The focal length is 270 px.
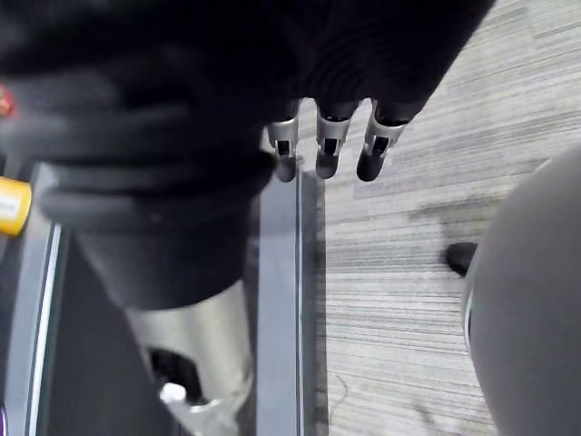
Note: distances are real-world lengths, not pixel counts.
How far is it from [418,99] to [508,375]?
0.133 meters

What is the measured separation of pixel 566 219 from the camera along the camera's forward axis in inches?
4.38

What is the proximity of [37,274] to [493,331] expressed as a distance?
36.4 cm

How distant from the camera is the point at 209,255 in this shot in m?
0.064

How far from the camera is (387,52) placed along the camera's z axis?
62 mm

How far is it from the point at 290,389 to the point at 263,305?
0.159 m

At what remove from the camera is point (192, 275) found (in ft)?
0.211

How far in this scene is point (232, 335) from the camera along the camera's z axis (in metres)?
0.079

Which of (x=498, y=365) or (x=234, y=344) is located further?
(x=498, y=365)

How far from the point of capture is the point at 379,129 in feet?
0.396

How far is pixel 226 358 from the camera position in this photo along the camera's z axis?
0.079m

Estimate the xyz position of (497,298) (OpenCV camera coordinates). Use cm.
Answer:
(10.7, 3.5, 13.8)

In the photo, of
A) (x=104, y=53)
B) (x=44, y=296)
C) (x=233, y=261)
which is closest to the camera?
(x=104, y=53)

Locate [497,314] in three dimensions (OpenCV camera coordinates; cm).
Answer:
(10.7, 4.3, 13.7)

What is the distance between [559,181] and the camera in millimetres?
126

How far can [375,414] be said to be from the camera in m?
0.546

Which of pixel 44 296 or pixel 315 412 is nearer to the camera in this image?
pixel 44 296

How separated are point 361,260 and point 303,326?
0.193 m

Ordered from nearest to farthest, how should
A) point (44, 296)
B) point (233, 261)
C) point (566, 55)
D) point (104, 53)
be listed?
point (104, 53) → point (233, 261) → point (44, 296) → point (566, 55)

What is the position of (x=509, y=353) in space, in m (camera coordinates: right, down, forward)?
(0.106, 0.059, 0.128)

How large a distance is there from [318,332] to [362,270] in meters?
0.178

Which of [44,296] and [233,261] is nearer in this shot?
[233,261]

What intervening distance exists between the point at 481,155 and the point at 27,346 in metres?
0.710
